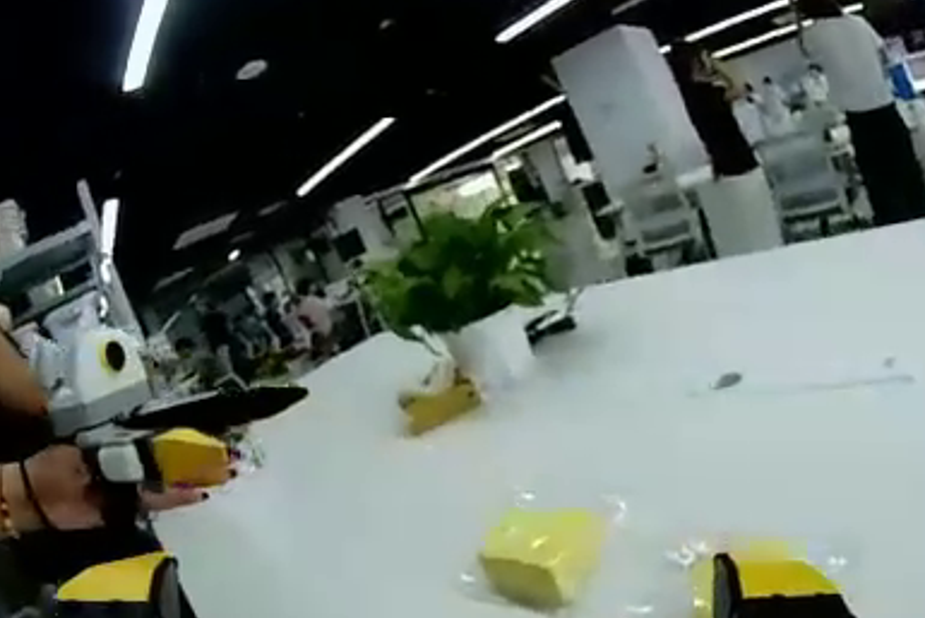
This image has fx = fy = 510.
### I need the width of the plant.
19.4 centimeters

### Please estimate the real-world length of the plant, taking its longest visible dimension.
34.3 centimeters

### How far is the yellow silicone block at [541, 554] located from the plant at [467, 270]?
56.2 centimeters

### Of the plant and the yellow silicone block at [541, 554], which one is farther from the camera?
The plant

